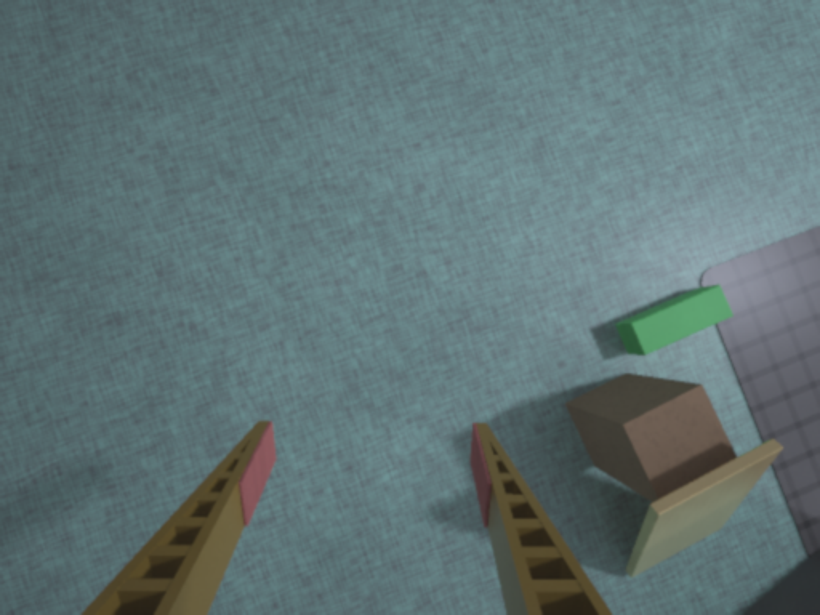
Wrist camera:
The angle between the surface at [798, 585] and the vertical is 0 deg.
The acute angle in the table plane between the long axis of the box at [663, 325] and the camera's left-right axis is 23 deg.
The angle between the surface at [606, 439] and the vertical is 0 deg.
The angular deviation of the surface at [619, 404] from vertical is 0 deg.
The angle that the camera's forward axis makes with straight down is 5 deg.
